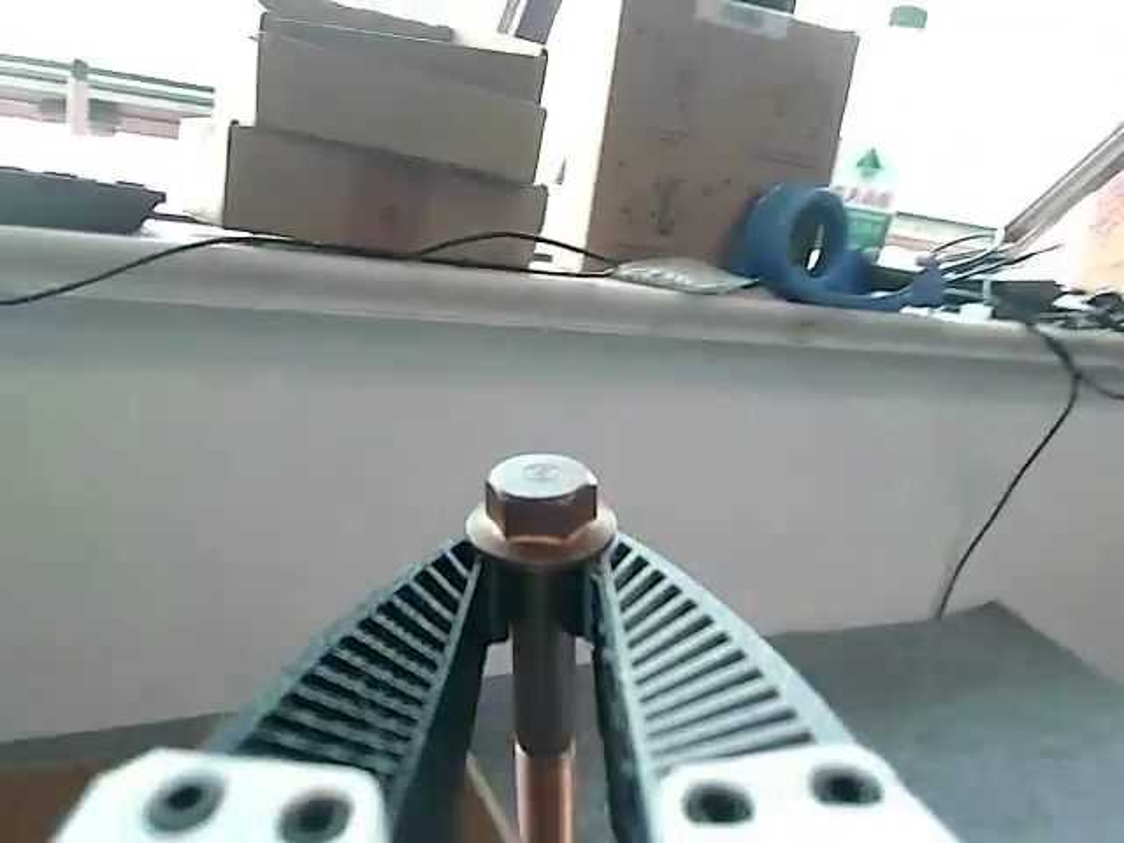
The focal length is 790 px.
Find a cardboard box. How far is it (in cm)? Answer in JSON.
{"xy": [294, 185], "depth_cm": 37.9}
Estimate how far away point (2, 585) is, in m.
0.389
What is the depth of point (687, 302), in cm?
47.5
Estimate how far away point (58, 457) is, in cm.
38.4
